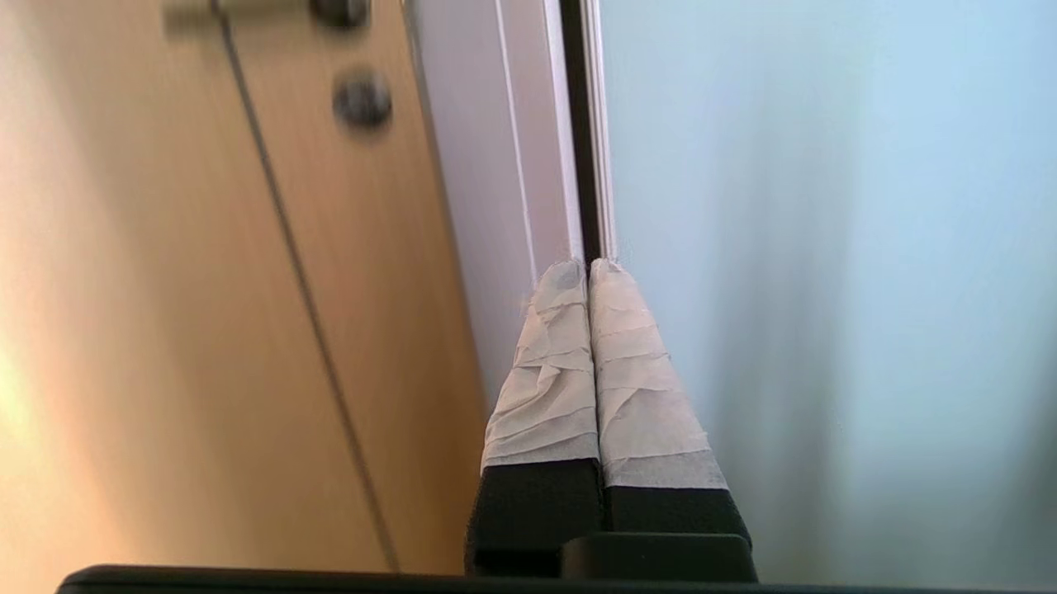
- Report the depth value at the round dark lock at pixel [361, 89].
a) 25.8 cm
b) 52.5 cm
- b
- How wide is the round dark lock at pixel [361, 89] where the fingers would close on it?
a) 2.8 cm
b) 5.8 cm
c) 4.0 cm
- b
